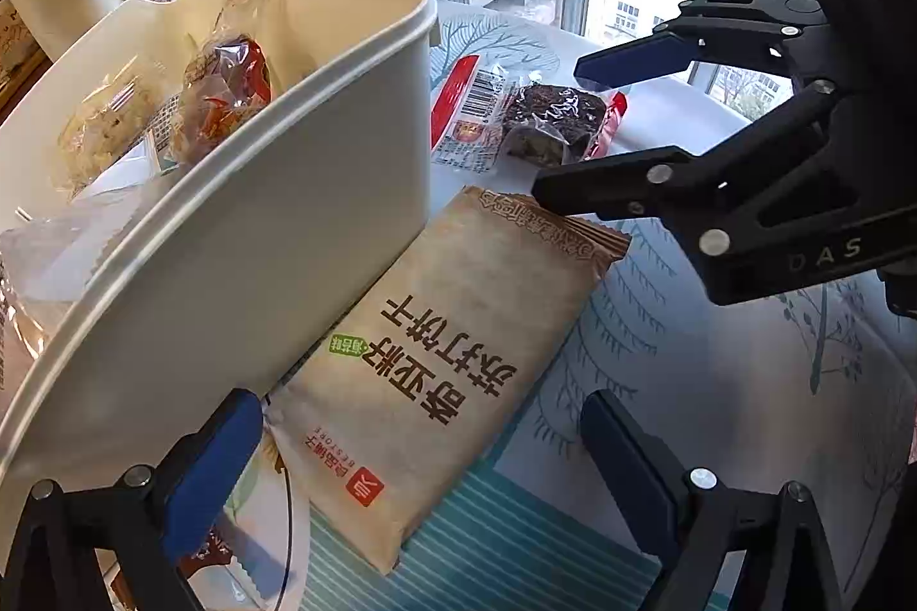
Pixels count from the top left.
[request] Tell me the width of the cracker packet near [412, 385] in the real world. Use a full sentence.
[reply] The cracker packet near [412, 385] is roughly 0.058 meters across.
[request] Estimate the distance from the camera to the white bin. Use a full sentence.
[reply] From the viewpoint of this photo, the white bin is 0.077 meters away.
[request] For this image, determine the depth of the cracker packet near [412, 385]. Use a full sentence.
[reply] The image puts the cracker packet near [412, 385] at a depth of 0.111 meters.
